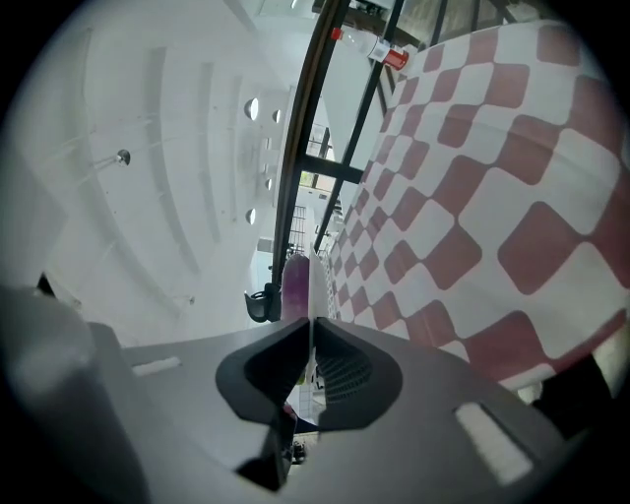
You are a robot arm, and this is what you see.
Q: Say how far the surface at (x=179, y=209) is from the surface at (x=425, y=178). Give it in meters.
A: 4.571 metres
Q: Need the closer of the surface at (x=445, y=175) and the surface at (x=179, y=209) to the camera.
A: The surface at (x=445, y=175)
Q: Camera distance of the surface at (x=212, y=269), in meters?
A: 4.136 metres
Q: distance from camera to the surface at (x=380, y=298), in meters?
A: 0.330 metres
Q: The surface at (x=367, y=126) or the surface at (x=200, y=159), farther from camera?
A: The surface at (x=200, y=159)
